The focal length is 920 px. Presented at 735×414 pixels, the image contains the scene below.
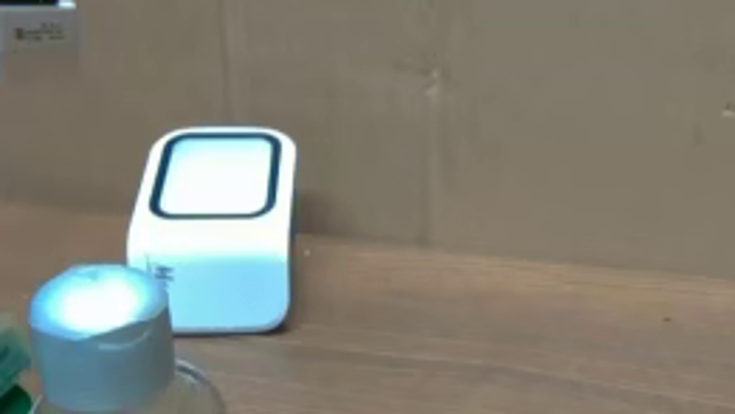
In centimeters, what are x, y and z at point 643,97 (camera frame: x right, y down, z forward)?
(17.7, -7.0, 57.4)

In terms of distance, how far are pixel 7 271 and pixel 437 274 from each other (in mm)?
282

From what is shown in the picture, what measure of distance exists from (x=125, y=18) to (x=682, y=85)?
1.271 ft

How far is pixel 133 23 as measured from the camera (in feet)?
2.226

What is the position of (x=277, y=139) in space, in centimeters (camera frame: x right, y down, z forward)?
(-5.4, -4.1, 59.0)

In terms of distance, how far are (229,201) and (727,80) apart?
31.2 cm

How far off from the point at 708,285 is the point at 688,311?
0.148 feet

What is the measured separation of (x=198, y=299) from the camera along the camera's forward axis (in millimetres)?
526

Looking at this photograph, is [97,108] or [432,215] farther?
[97,108]

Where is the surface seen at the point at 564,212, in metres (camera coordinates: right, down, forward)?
(0.136, 0.004, 0.616)

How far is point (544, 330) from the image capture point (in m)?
0.531

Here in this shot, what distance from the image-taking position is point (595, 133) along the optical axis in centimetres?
59.2

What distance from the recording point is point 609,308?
55.7 centimetres

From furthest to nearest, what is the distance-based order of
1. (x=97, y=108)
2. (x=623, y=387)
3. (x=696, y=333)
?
(x=97, y=108) → (x=696, y=333) → (x=623, y=387)

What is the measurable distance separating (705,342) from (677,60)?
0.177 metres

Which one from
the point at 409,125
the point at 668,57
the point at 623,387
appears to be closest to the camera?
the point at 623,387

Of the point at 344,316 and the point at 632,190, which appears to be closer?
the point at 344,316

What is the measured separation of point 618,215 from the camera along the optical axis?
0.604 m

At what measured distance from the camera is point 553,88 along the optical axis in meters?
0.592

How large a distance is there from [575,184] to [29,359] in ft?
1.263

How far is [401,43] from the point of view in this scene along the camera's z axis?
61.7 cm

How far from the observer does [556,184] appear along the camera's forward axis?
24.06 inches
